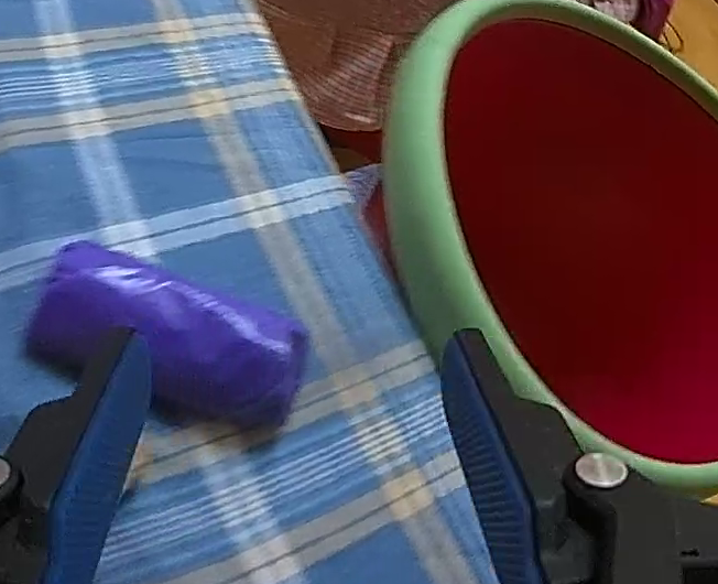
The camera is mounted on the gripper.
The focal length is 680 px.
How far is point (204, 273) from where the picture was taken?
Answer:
8.1 in
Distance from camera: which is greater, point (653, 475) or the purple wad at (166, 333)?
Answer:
Point (653, 475)
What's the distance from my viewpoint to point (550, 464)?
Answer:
3.4 in
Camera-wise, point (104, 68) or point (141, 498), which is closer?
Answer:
Point (141, 498)
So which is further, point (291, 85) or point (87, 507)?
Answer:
Point (291, 85)
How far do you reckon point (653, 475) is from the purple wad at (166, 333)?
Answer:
6.6 in
